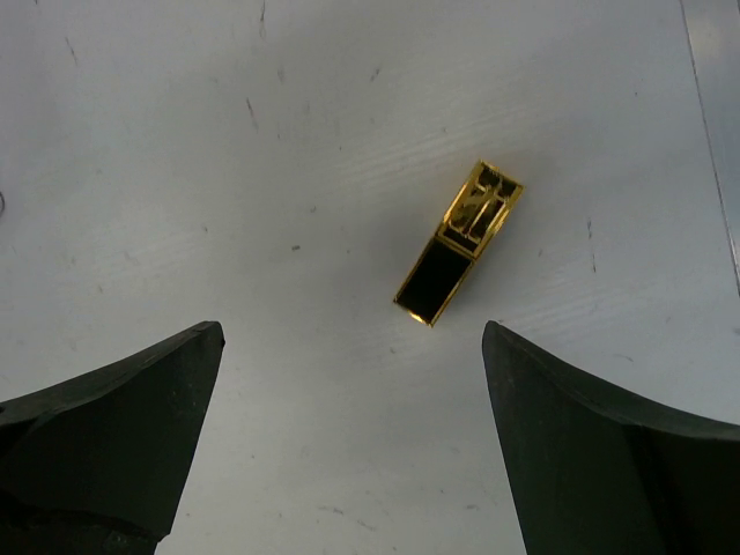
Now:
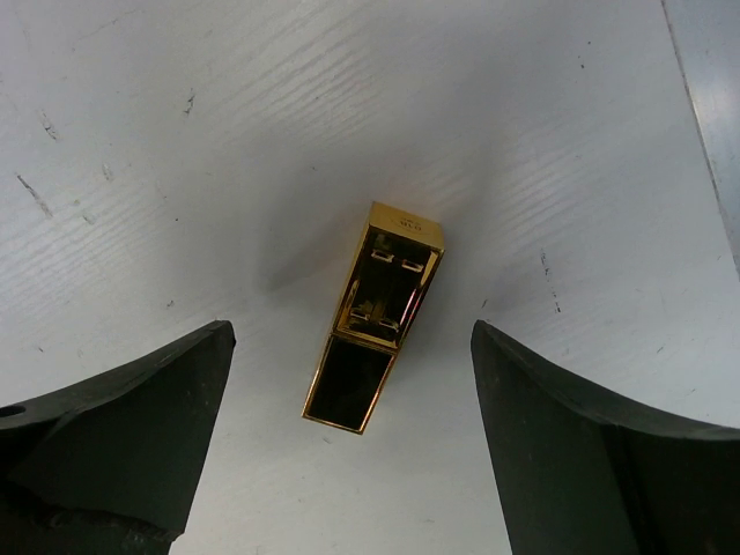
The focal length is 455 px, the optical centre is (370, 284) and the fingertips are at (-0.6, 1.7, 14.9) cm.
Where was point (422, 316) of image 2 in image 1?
[494, 249]
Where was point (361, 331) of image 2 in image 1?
[453, 239]
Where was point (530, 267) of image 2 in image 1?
[577, 231]
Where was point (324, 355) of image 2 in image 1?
[422, 253]
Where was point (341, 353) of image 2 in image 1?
[435, 253]
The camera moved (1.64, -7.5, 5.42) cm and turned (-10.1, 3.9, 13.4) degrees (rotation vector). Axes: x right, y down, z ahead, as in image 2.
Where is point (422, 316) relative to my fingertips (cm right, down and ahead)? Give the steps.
Match in image 1: (494, 249)
Lens distortion: small
With the camera's turn undone = (494, 249) rotated by (10.1, -3.9, -13.4) degrees = (444, 143)
Shift in y = 143 - 316 = -173 px
Pixels from centre = 143 - 284 = -141 px
Depth = (focal length * move down - pixels from centre * move ahead) / shift = (455 * (-7.5) - (-141) * 5.42) / (-173) = (-3412.5 - (-764.22)) / (-173) = -2648.28 / (-173) = 15.3 cm
Right of the camera = (x - centre x) * depth / focal length = (422 - 370) * 15.3 / 455 = 1.7 cm
Down from the camera = (y - centre y) * depth / focal length = (316 - 284) * 15.3 / 455 = 1.1 cm
From the fingertips = (right, down, depth) - fingertips = (1.7, 1.1, 15.3) - (-0.6, 1.7, 14.9) = (2.3, -0.6, 0.4) cm
Between the fingers? maybe
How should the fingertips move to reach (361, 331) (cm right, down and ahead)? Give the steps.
Match in image 1: (453, 239)
Lens distortion: small
With the camera's turn undone = (453, 239) rotated by (10.1, -3.9, -13.4) degrees = (401, 142)
Shift in y = 142 - 331 = -189 px
Pixels from centre = 142 - 284 = -142 px
Depth = (focal length * move down - pixels from centre * move ahead) / shift = (455 * (-7.5) - (-142) * 5.42) / (-189) = (-3412.5 - (-769.64)) / (-189) = -2642.86 / (-189) = 14.0 cm
Right of the camera = (x - centre x) * depth / focal length = (361 - 370) * 14.0 / 455 = -0.3 cm
Down from the camera = (y - centre y) * depth / focal length = (331 - 284) * 14.0 / 455 = 1.4 cm
From the fingertips = (right, down, depth) - fingertips = (-0.3, 1.4, 14.0) - (-0.6, 1.7, 14.9) = (0.3, -0.3, -0.9) cm
Between the fingers? yes
